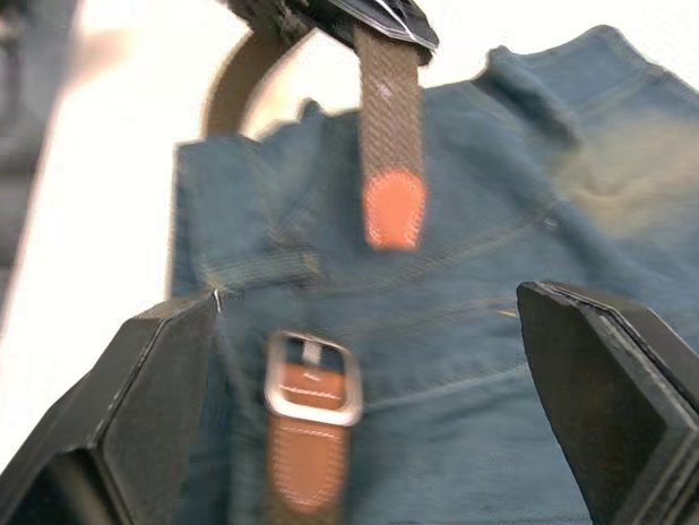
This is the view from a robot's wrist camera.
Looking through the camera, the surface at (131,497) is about 64 millimetres away.
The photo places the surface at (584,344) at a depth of 73 millimetres.
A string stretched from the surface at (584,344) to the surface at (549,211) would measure 220 millimetres.
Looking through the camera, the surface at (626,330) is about 69 millimetres away.
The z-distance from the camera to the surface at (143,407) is 67 millimetres.
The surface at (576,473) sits 79 millimetres from the camera.
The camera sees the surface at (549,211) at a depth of 272 millimetres.
